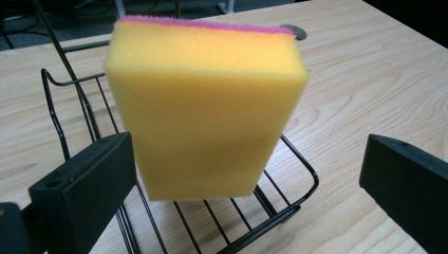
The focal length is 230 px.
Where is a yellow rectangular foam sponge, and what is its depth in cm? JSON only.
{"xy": [207, 78], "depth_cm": 7.8}
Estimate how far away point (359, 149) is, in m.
0.246
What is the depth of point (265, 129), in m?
0.102
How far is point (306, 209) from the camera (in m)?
0.199
